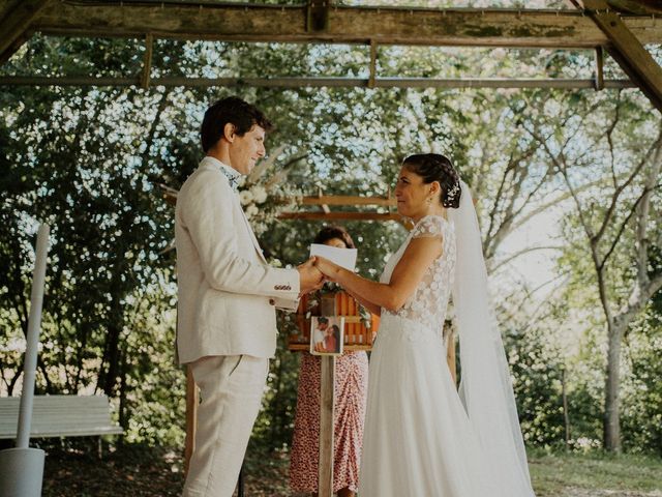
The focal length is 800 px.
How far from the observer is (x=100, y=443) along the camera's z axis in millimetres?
7008

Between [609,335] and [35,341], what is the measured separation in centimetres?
703

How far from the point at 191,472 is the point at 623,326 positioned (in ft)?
23.8

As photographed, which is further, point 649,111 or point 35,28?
point 649,111

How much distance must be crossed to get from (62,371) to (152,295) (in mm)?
1113

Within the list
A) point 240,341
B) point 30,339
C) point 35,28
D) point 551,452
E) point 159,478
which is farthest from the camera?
point 551,452

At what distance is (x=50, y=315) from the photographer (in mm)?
7098

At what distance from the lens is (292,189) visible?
5.79 m

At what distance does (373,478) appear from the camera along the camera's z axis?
2.89 m

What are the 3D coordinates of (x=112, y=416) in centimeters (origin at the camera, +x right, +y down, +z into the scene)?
(-208, 160, 755)

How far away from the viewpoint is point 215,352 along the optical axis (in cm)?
252

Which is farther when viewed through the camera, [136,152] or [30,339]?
[136,152]

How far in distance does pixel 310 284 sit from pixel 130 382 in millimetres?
5141

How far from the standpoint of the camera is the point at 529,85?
199 inches

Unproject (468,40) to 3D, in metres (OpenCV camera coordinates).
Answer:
(0.78, -1.18, 4.54)

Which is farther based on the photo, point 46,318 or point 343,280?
point 46,318

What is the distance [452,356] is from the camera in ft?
16.7

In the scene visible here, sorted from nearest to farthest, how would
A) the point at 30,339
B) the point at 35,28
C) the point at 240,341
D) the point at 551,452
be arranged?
the point at 240,341, the point at 30,339, the point at 35,28, the point at 551,452

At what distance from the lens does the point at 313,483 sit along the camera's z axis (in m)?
4.70

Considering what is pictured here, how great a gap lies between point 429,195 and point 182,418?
548cm

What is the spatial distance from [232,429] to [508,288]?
8.05 metres

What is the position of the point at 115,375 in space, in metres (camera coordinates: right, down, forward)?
(-1.99, 1.17, 7.33)

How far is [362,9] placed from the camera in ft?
14.8
